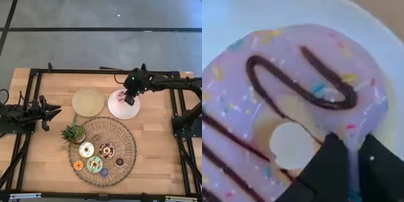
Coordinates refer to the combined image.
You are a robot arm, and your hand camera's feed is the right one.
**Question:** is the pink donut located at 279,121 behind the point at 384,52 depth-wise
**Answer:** no

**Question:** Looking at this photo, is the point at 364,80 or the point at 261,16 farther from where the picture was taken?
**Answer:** the point at 261,16

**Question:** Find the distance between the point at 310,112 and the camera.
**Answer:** ~10.9 centimeters

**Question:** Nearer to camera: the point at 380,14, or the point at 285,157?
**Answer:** the point at 285,157

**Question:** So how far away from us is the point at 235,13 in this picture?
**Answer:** ~16.6 centimeters

